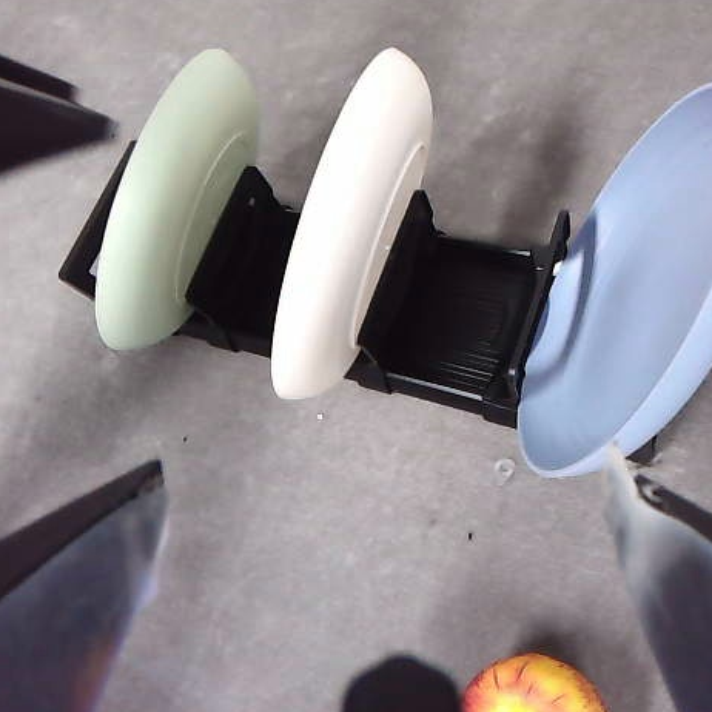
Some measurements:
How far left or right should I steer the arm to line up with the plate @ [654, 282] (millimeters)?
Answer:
Approximately 132 millimeters right.
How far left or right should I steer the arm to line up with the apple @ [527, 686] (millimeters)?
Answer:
Approximately 62 millimeters right.
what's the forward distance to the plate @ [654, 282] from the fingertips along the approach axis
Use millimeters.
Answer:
Roughly 222 millimeters.
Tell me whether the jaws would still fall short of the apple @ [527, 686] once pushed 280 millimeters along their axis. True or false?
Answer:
false
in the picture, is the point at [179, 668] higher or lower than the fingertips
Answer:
The point at [179, 668] is lower in the picture.
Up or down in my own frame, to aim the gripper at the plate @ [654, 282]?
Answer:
It's down.
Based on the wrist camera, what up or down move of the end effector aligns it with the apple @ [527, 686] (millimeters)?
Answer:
184 millimeters down relative to the gripper axis.
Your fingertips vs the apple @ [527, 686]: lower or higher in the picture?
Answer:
The fingertips are higher in the picture.
